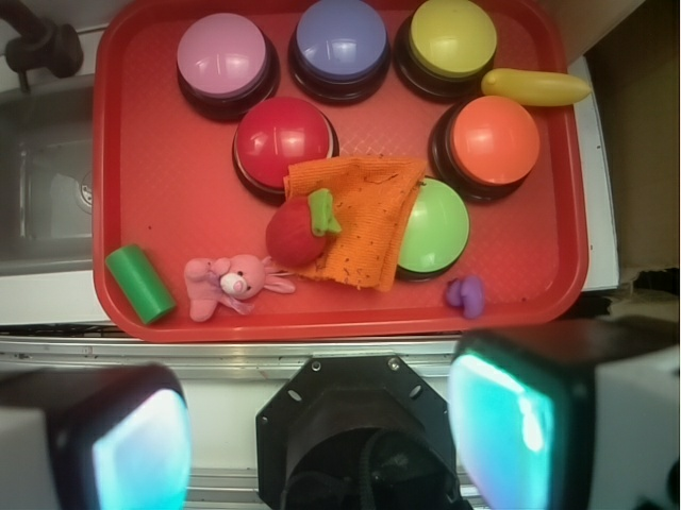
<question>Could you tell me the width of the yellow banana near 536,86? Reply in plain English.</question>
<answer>About 1.0 inches across.</answer>
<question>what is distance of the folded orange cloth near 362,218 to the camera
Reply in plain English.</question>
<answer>Close to 9.2 inches.</answer>
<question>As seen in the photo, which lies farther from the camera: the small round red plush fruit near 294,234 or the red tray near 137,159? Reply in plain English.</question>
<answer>That's the red tray.</answer>
